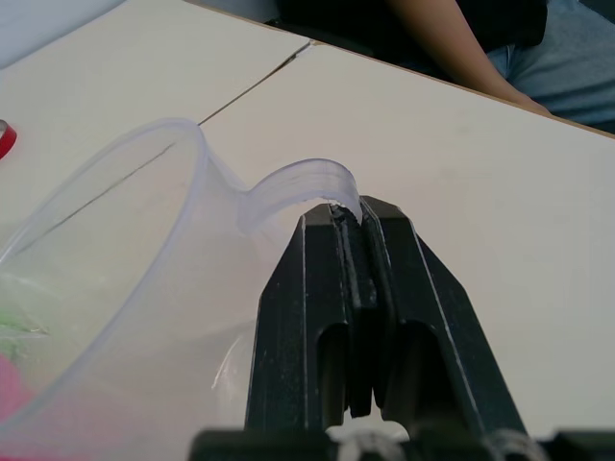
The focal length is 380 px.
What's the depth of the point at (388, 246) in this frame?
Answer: Close to 66 millimeters.
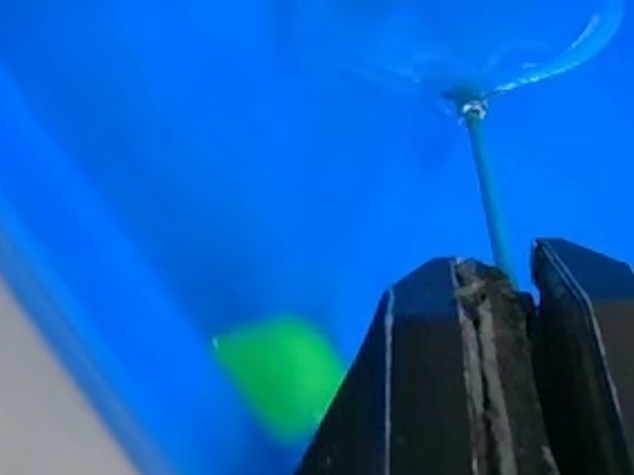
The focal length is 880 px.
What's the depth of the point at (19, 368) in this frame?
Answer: Close to 163 millimeters.
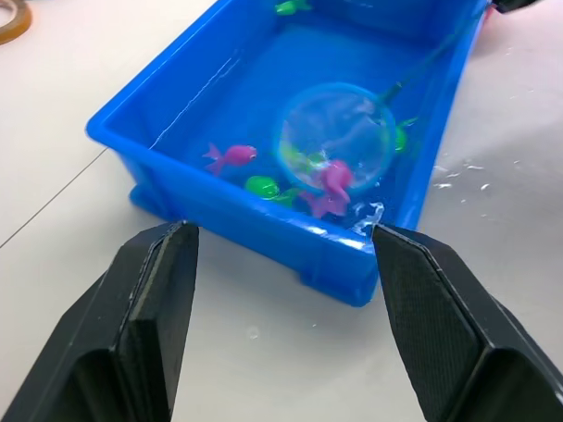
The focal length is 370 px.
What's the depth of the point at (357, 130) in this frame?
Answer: Close to 237 millimeters.
